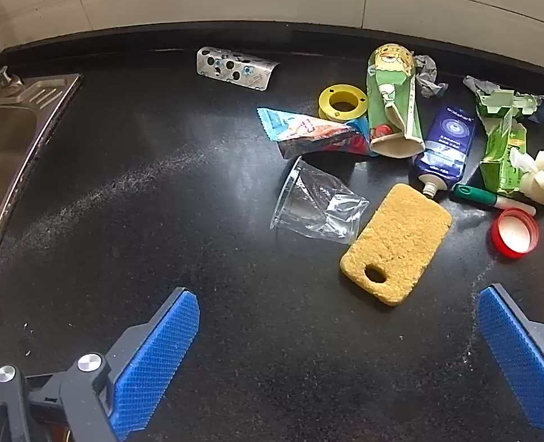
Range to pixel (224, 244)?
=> It's roughly 32.6 centimetres from the lens.
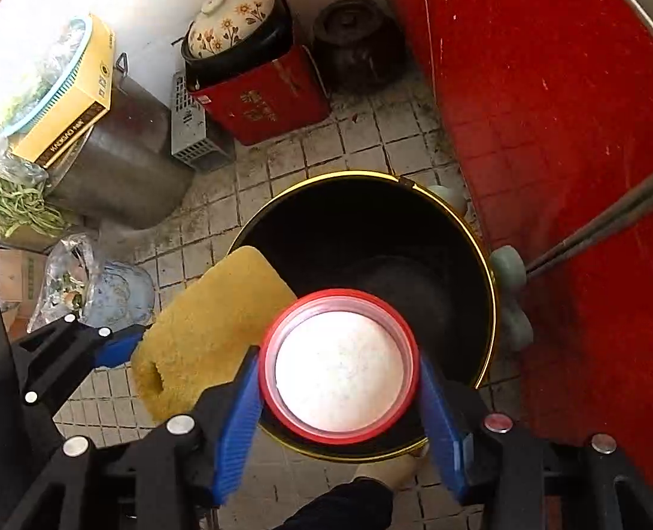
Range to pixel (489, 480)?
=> It's roughly 6.1 centimetres from the lens.
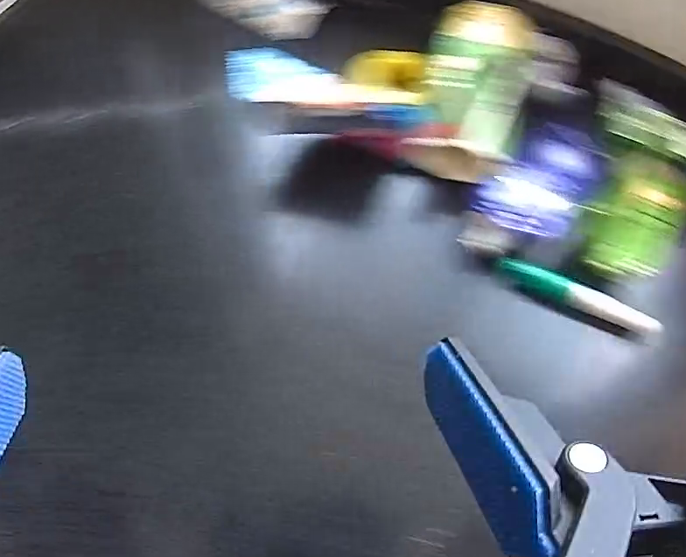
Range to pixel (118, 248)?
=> It's roughly 31.3 centimetres from the lens.
